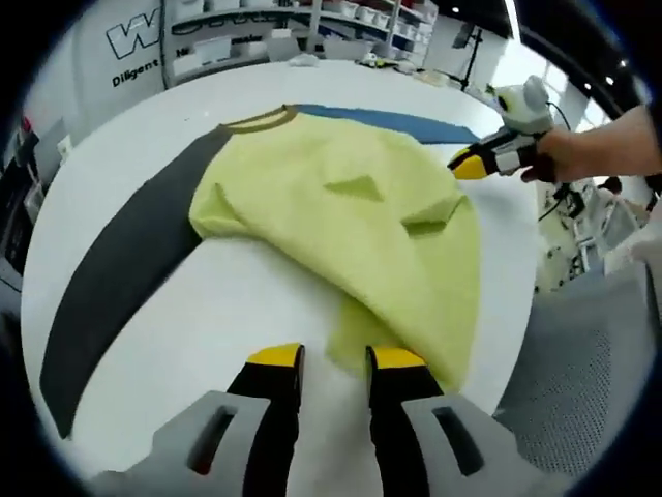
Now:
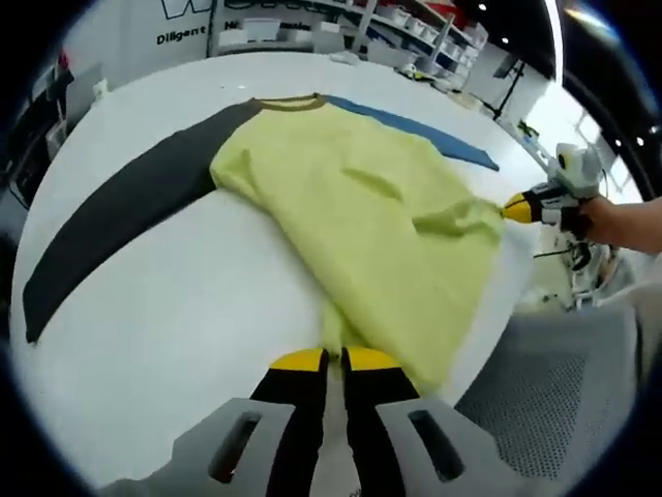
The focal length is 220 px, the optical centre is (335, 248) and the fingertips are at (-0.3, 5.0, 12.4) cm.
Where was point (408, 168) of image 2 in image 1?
[390, 166]
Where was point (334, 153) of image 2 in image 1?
[315, 166]
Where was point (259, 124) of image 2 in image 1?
[232, 152]
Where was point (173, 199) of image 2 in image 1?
[166, 256]
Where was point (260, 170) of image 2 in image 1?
[244, 202]
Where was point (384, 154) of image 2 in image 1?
[364, 156]
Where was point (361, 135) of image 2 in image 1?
[339, 140]
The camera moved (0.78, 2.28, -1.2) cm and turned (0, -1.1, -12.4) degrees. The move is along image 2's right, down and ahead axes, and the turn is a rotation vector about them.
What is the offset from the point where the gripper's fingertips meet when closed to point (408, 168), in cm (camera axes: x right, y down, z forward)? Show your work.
Match in image 1: (390, 166)
Lens distortion: too large to triangulate
Estimated depth: about 25.1 cm
Right of the camera: about 9.1 cm
Down from the camera: about -9.9 cm
Offset = (right, down, depth) - fingertips = (9.1, -9.9, 25.1) - (-0.3, 5.0, 12.4) = (9.4, -14.9, 12.7) cm
Is that point where the fingertips would close? no
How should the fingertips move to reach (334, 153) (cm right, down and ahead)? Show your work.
Match in image 1: (315, 166)
Lens distortion: too large to triangulate
Estimated depth: about 22.9 cm
Right of the camera: about -0.1 cm
Down from the camera: about -10.5 cm
Offset = (right, down, depth) - fingertips = (-0.1, -10.5, 22.9) - (-0.3, 5.0, 12.4) = (0.2, -15.5, 10.5) cm
Is that point where the fingertips would close? no
